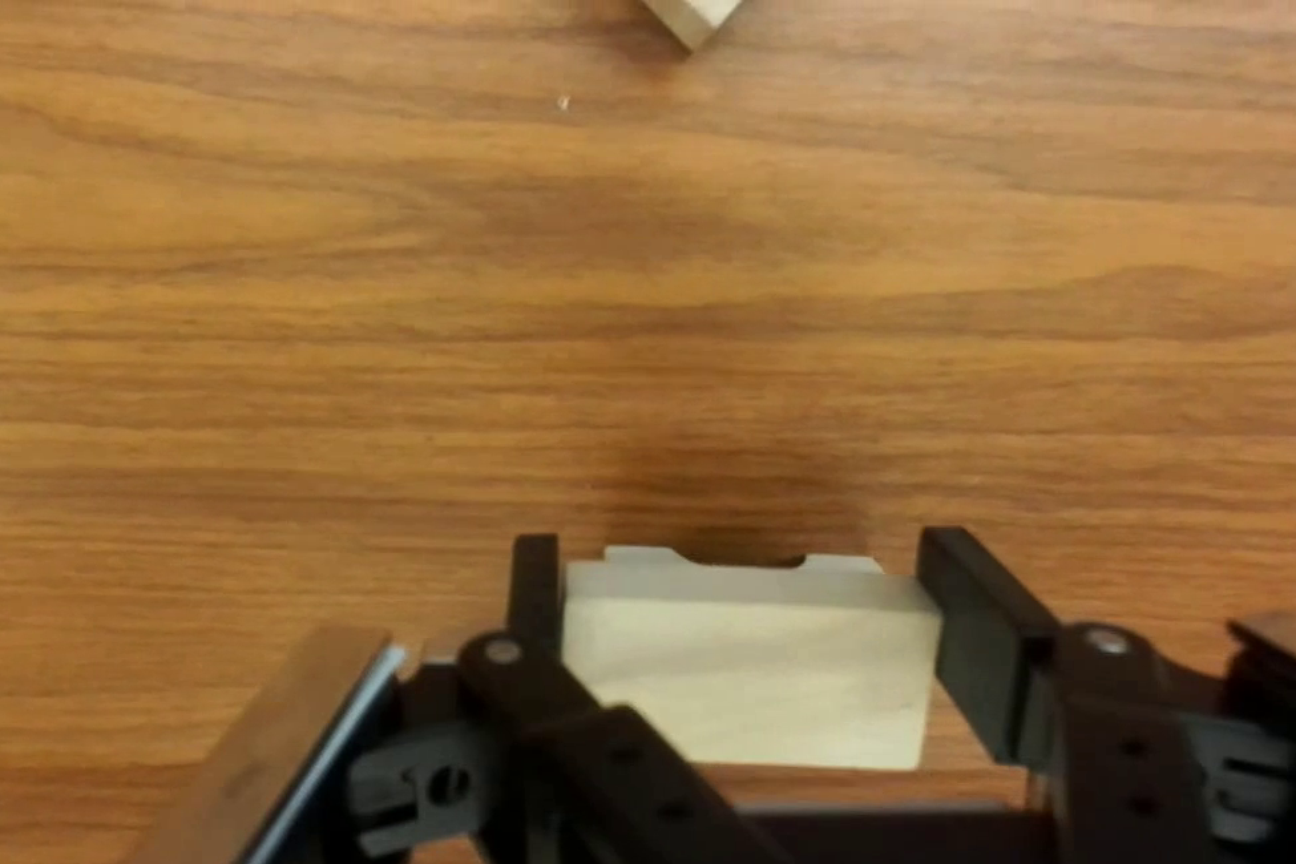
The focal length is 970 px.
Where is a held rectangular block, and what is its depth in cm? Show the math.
Position in the image: (783, 679)
Edge pixels: (746, 762), (754, 566)
Size in the image = √((754 - 746)² + (762 - 566)²) = 196 px
True size ≈ 3.4 cm
Distance from the camera = focal length × true size / size in the image = 970 × 3.4 / 196 = 16.8 cm
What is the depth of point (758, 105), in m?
0.203
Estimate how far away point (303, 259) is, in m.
0.212
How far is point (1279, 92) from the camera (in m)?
0.202
